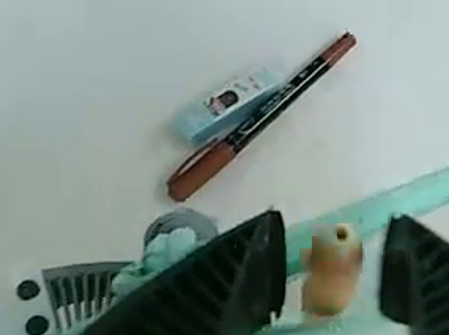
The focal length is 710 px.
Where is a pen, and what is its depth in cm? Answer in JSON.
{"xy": [215, 154], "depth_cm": 38.4}
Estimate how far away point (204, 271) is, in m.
0.109
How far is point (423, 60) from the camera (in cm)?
42.6
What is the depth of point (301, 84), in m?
0.405
